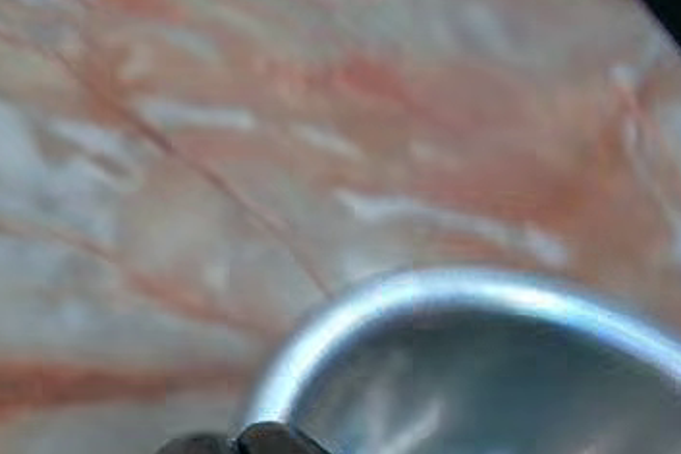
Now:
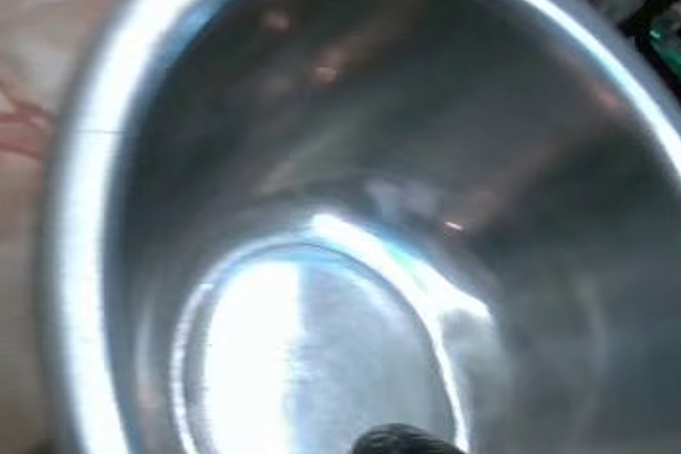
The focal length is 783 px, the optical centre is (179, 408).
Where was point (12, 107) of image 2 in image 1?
hidden
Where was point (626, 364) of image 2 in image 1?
out of view
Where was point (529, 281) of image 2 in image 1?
out of view
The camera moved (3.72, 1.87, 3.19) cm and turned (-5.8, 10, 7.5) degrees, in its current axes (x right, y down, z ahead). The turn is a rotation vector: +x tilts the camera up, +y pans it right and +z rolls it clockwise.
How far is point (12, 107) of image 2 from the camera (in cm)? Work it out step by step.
Match in image 1: hidden, so can't triangulate
Depth by eye ~ 16.3 cm
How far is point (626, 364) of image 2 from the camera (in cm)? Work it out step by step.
Match in image 1: out of view, so can't triangulate
Depth by eye ~ 13.9 cm
